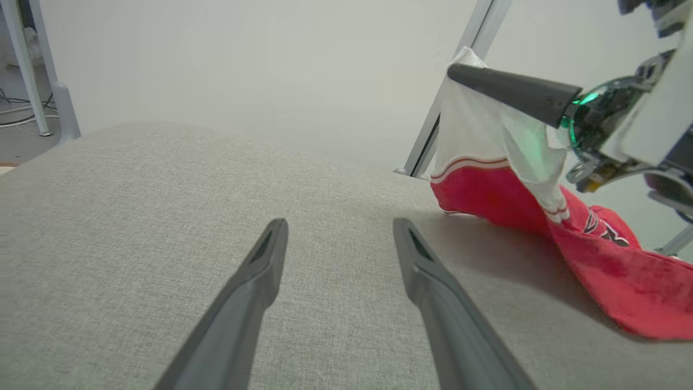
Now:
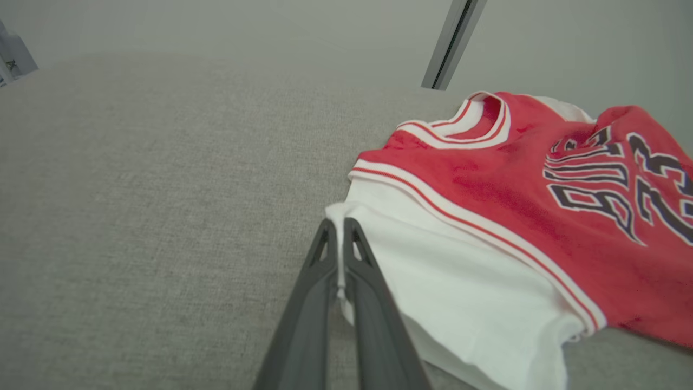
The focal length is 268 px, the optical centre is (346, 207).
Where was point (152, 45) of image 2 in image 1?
[182, 112]
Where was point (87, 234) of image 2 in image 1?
[161, 264]
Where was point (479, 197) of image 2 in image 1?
hidden
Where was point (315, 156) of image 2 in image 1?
[319, 224]
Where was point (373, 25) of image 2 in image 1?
[368, 119]
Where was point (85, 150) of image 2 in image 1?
[155, 204]
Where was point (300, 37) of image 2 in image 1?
[308, 121]
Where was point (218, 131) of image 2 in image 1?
[251, 199]
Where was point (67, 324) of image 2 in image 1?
[149, 323]
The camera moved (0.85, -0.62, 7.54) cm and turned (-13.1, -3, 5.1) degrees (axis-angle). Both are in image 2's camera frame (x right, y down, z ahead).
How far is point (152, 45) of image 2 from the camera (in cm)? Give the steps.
In image 1: (182, 112)
Lens distortion: too large to triangulate
Estimated depth ≈ 58.8 cm
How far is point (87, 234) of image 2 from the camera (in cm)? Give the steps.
In image 1: (161, 264)
Lens distortion: too large to triangulate
Estimated depth ≈ 13.1 cm
